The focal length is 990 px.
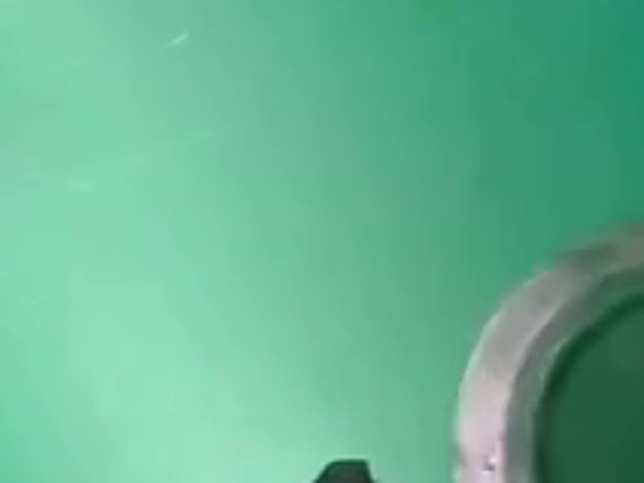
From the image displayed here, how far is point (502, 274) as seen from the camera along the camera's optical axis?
0.207m

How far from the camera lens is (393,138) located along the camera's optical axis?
22.4 centimetres

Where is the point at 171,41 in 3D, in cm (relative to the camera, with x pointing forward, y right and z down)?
(24.8, -3.2, -4.6)

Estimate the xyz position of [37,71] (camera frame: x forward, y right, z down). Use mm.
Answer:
(257, -63, -39)

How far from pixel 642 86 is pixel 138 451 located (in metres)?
0.134

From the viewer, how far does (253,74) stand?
239mm

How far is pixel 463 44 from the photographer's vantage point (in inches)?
8.85

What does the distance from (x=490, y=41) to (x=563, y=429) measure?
0.152 meters

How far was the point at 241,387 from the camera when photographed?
0.218 meters

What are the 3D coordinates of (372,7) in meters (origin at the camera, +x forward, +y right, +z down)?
(0.235, 0.013, -0.053)

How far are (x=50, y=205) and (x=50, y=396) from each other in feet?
0.144

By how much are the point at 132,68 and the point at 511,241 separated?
0.326 feet

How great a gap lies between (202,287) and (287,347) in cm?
2.4

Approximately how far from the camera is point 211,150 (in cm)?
23.7

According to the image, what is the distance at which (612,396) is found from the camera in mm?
85

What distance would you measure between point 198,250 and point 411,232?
0.157 feet

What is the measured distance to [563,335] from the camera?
0.088m

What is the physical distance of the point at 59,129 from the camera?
250 mm
